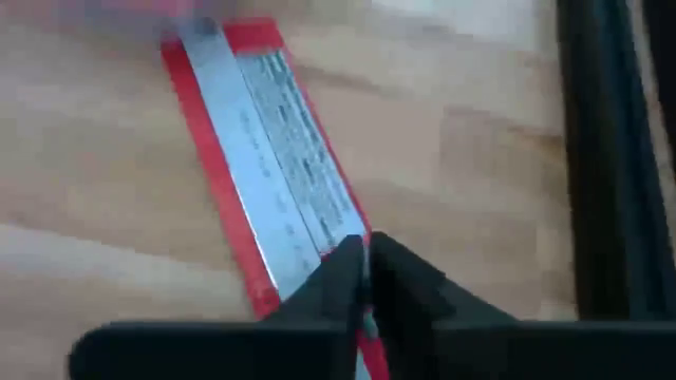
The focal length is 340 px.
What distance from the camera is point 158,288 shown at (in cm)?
10.0

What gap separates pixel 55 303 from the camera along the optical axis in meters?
0.093

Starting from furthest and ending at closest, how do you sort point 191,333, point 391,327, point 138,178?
1. point 138,178
2. point 391,327
3. point 191,333

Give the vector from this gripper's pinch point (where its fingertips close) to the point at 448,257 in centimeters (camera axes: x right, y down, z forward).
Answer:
(2.8, 0.5, 1.1)

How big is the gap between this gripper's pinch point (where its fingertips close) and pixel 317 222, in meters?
0.020

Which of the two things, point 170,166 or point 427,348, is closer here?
point 427,348

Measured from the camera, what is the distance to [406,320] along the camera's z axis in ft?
0.237

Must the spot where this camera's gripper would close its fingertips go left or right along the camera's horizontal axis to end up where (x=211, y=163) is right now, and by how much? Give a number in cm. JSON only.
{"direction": "left", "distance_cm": 5.3}

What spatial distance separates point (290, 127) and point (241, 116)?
18 millimetres

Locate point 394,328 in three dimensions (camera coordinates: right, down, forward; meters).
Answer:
(0.013, 0.032, 0.081)

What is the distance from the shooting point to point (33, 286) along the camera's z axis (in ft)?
0.307

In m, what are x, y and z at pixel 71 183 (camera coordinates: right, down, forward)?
(-0.082, -0.003, 0.105)

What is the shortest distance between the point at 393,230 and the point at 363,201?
0.015 metres

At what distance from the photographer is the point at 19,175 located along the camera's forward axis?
103 millimetres

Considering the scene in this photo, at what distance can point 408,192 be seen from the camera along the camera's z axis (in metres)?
0.125

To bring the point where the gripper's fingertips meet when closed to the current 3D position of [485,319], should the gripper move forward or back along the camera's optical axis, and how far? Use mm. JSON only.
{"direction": "back", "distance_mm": 52}

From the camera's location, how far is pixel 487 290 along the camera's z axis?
119mm

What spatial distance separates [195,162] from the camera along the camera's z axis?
11.3 cm

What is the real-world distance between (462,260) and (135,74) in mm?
132

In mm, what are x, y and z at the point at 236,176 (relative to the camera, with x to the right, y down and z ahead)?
(-34, -5, 114)

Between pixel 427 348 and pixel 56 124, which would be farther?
pixel 56 124

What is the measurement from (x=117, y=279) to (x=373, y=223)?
80 millimetres

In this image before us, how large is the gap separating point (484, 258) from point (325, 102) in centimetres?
8.2

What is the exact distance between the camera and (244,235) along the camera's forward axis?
10.9cm

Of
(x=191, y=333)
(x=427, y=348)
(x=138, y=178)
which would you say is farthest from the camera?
(x=138, y=178)

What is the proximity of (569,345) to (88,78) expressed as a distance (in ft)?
0.479

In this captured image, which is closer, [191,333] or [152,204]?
[191,333]
